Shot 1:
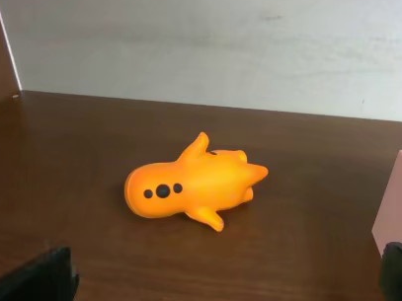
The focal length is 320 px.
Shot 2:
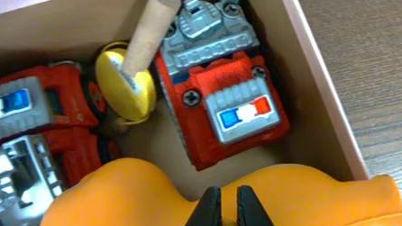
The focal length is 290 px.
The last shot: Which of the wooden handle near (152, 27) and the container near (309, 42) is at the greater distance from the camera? The wooden handle
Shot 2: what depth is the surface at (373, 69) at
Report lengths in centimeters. 22.6 centimeters
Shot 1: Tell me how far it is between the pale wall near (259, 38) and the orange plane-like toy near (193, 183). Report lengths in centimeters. 33.8 centimeters
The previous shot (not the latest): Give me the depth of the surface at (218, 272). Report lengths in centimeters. 29.0 centimeters
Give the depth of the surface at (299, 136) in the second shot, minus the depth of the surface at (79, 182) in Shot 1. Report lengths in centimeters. -24.2 centimeters
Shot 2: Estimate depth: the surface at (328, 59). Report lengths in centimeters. 22.9 centimeters
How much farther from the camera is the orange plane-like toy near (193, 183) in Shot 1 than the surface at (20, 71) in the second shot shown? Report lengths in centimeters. 14.0 centimeters
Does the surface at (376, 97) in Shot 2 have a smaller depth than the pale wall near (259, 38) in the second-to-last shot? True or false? True
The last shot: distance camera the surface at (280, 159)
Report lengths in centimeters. 21.8 centimeters
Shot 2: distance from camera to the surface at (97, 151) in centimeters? 18.9 centimeters
